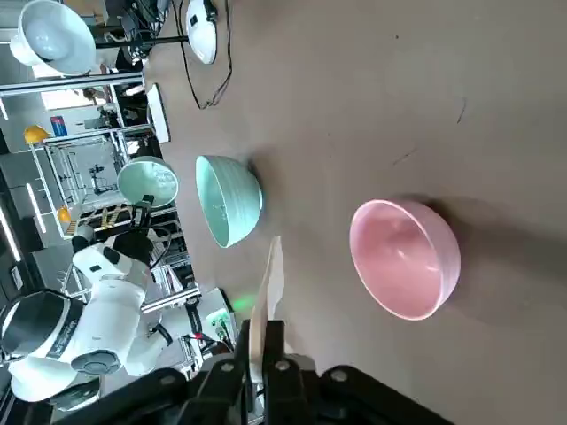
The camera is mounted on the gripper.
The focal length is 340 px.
The surface at (219,295) vs the surface at (247,224): how much deeper into the scene is the first? In centimetres, please.
=> ~62.0 cm.
Judging from the image, how far is the surface at (144,165) from the surface at (219,295)? In centimetres, please.
=> ~78.2 cm.
Give me the depth of the surface at (230,218). In centimetres, please.
=> ~63.3 cm.
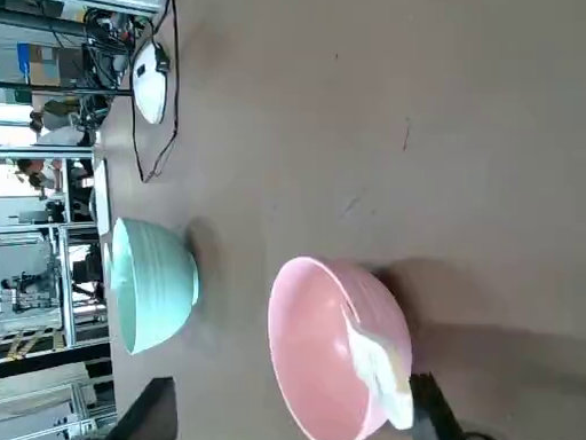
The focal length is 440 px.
The surface at (192,344) vs the surface at (334,56): how much deeper into the scene is the first? In centimetres, please.
=> ~39.2 cm.
Judging from the image, how far is the surface at (192,344) from the surface at (353,63)? In centimetres, please.
=> ~55.5 cm.
Give me the depth of the surface at (236,259). In centimetres, please.
=> ~52.9 cm.
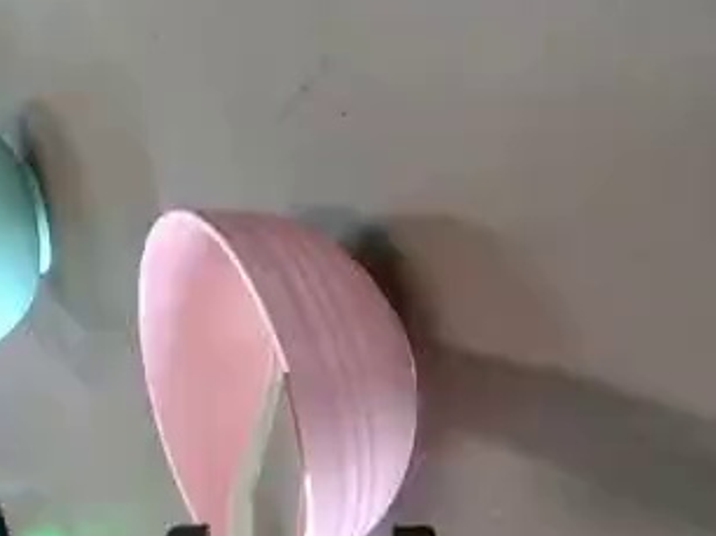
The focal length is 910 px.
The surface at (237,62) vs the surface at (705,436): how much deeper into the scene is the first? In centimetres, please.
=> ~15.2 cm.
Judging from the image, how far is the surface at (558,179) from the surface at (441,328)? In centimetres, please.
=> ~6.8 cm.
Give me the depth of the surface at (441,328). In centimetres, please.
=> ~26.4 cm.
